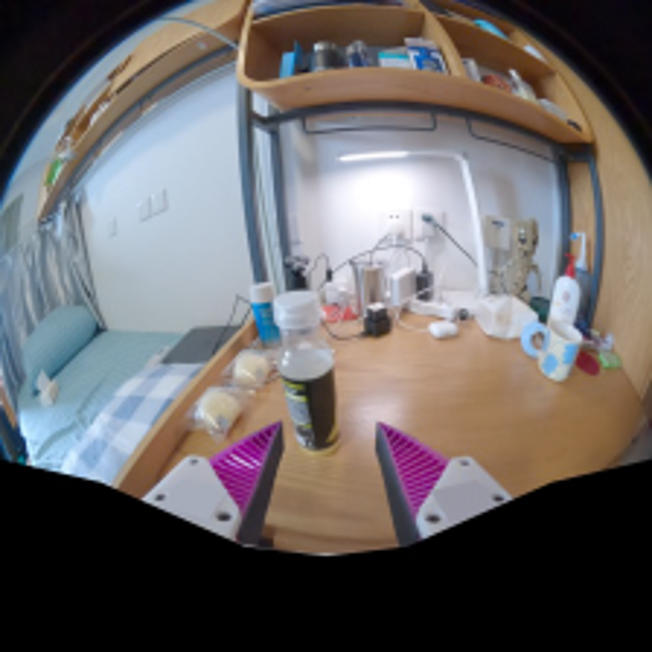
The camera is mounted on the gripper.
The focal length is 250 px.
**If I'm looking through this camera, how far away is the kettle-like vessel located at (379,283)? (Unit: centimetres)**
Around 81.1 centimetres.

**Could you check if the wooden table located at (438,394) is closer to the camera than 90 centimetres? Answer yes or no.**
Yes.

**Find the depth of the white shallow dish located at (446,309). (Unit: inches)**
Around 30.6 inches.

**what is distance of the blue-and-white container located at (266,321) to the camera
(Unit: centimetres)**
Around 70.6 centimetres.

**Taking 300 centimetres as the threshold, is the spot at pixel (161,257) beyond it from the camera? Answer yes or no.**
No.

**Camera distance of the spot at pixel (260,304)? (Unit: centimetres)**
Around 68.5 centimetres.

